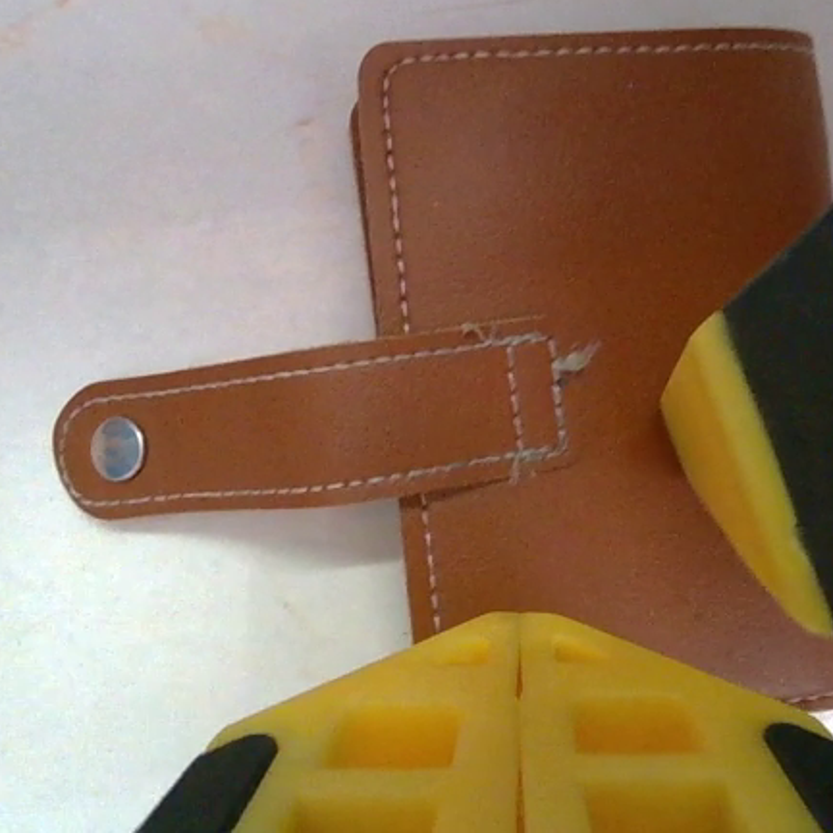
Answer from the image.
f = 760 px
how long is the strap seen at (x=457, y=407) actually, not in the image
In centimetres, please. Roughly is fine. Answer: 8
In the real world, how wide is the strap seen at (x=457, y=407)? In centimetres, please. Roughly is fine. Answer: 2
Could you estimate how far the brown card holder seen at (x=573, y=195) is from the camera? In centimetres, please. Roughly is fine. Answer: 11
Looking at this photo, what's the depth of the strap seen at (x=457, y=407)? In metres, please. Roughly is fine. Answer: 0.11
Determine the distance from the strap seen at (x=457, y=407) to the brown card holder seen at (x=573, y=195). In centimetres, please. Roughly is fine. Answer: 3
